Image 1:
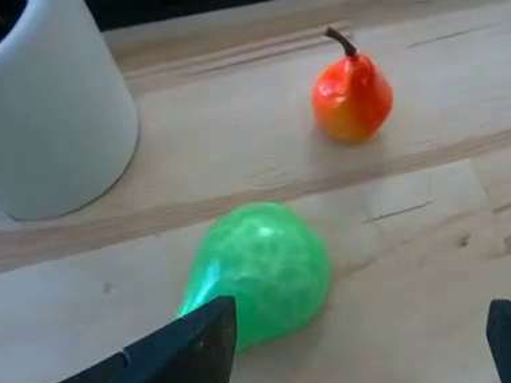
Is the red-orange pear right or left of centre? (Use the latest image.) right
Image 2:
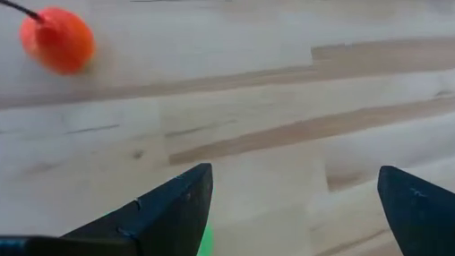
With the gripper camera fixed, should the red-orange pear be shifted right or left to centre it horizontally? right
